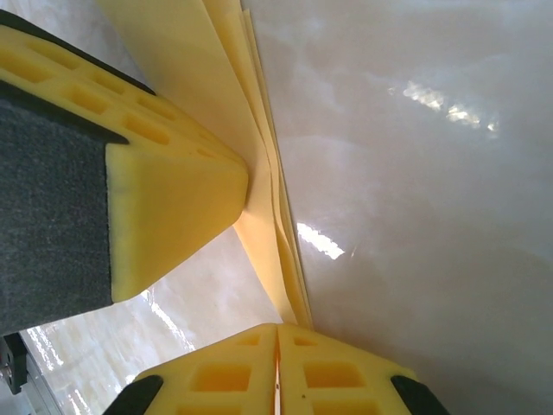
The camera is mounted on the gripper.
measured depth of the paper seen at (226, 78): 8.8 cm
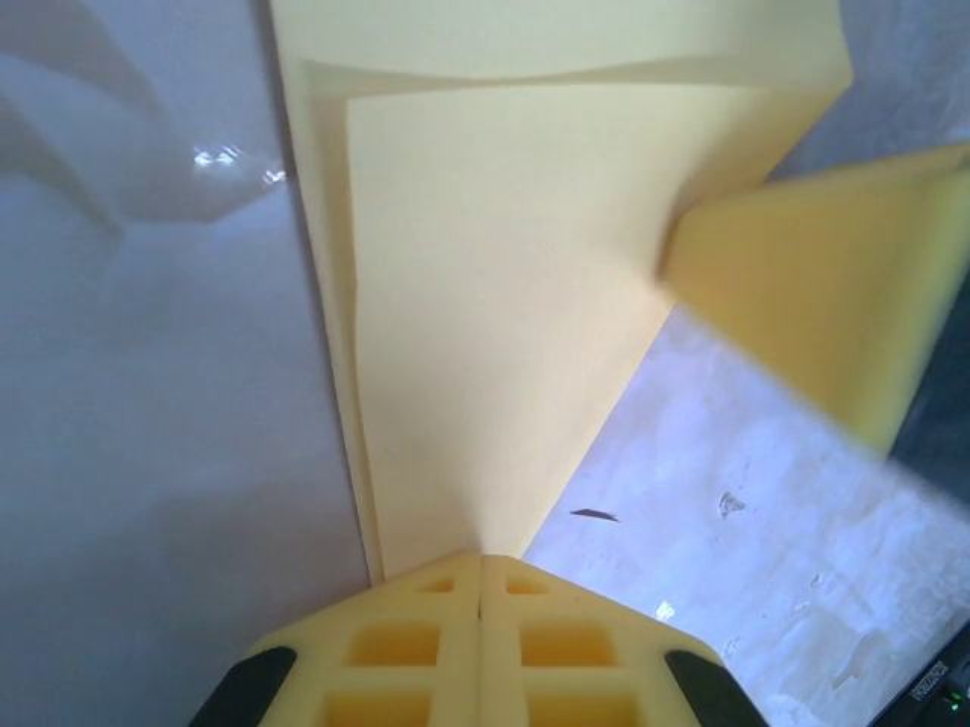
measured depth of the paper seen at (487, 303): 7.8 cm
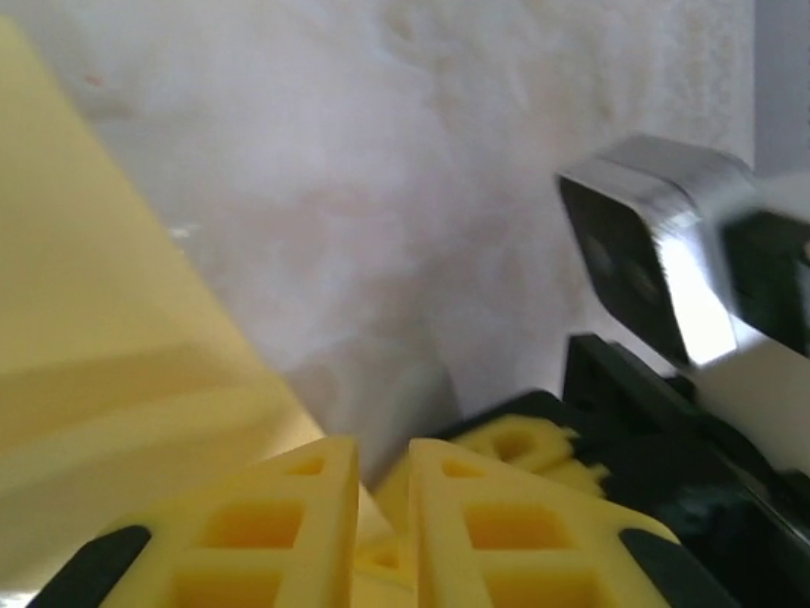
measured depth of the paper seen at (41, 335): 9.5 cm
